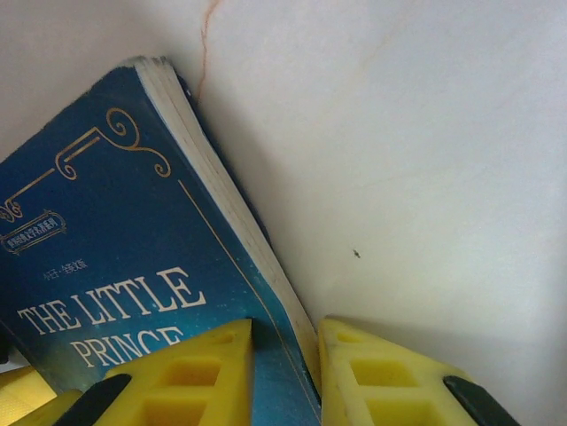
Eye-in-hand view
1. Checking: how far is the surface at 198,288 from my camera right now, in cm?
9.0 cm
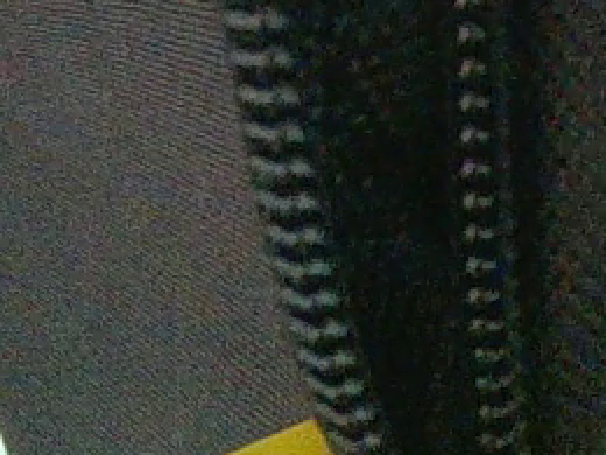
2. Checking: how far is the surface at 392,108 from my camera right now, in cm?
6.1 cm
